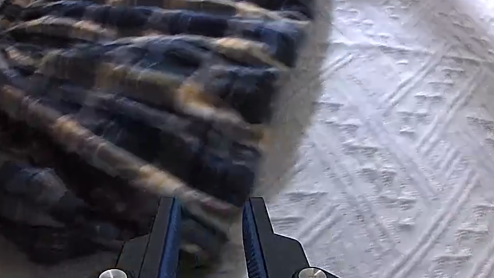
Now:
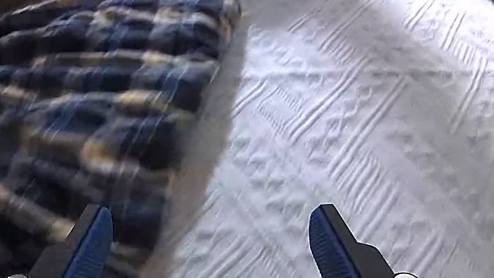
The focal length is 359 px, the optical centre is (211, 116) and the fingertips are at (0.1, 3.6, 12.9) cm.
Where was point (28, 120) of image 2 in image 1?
[108, 55]
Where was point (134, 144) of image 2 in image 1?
[235, 92]
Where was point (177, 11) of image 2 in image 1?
out of view
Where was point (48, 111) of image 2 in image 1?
[134, 47]
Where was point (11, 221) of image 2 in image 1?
[87, 161]
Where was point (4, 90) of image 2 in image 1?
[76, 24]
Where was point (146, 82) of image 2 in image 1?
[244, 30]
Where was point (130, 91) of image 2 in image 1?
[227, 38]
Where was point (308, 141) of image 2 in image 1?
[399, 114]
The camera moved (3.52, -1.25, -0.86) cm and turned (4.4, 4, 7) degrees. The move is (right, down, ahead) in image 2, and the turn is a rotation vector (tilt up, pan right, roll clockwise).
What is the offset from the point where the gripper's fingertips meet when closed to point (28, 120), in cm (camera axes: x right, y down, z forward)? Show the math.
Same point in image 1: (108, 55)
Lens distortion: too large to triangulate
Depth by eye ~ 18.0 cm
Right of the camera ~ -10.1 cm
Down from the camera ~ 0.2 cm
From the fingertips = (right, down, depth) - fingertips = (-10.1, 0.2, 18.0) - (0.1, 3.6, 12.9) = (-10.2, -3.4, 5.1) cm
Would the fingertips close on that exact spot? no
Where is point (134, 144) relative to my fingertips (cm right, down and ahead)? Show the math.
Same point in image 1: (235, 92)
Lens distortion: small
Corrected for the turn = (235, 92) rotated by (-4.4, -4, -7) degrees = (209, 118)
Shift in x = 209 - 134 = 75 px
Pixels from centre = 209 - 211 = -2 px
Depth = (focal length * move right - pixels from centre * move ahead) / shift = (359 * 3.52 - (-2) * (-0.86)) / 75 = (1263.68 - 1.72) / 75 = 1261.96 / 75 = 16.8 cm
Right of the camera = (x - centre x) * depth / focal length = (134 - 211) * 16.8 / 359 = -3.6 cm
Down from the camera = (y - centre y) * depth / focal length = (144 - 116) * 16.8 / 359 = 1.3 cm
From the fingertips = (right, down, depth) - fingertips = (-3.6, 1.3, 16.8) - (0.1, 3.6, 12.9) = (-3.7, -2.3, 3.9) cm
Would the fingertips close on that exact spot? no
